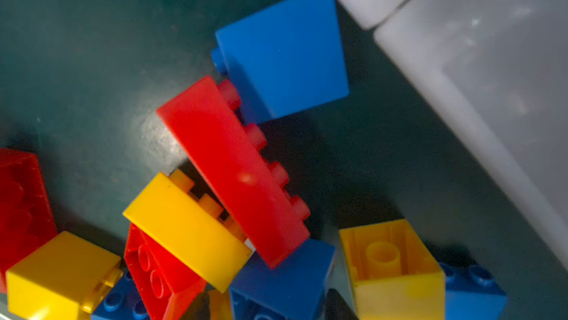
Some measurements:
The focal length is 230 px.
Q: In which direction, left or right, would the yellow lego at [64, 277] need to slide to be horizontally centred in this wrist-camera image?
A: right
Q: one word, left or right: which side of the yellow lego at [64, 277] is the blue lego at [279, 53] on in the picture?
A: right
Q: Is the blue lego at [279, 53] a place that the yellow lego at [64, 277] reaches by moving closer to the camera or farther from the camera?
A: closer
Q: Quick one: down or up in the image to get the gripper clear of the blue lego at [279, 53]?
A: down
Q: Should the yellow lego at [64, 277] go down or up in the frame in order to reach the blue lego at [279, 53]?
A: up
